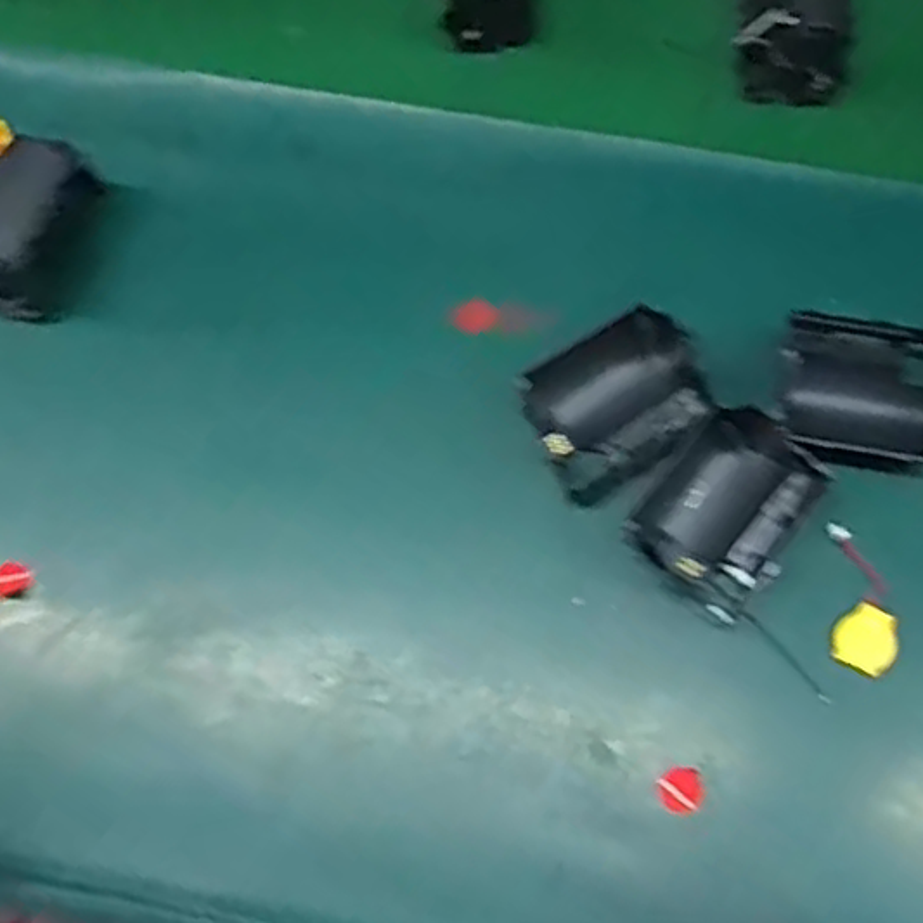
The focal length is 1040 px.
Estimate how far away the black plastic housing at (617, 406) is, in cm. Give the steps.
Endpoints: (540, 443), (693, 351)
Real size ≈ 7.3 cm
Apparent size = sqrt((693 - 540)^2 + (443 - 351)^2) = 179 px
Depth = focal length * real size / apparent size = 1040 * 7.3 / 179 = 42.4 cm
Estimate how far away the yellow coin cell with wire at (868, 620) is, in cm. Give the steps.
Endpoints: (849, 530), (853, 669)
Real size ≈ 5.3 cm
Apparent size = sqrt((853 - 849)^2 + (669 - 530)^2) = 139 px
Depth = focal length * real size / apparent size = 1040 * 5.3 / 139 = 39.7 cm
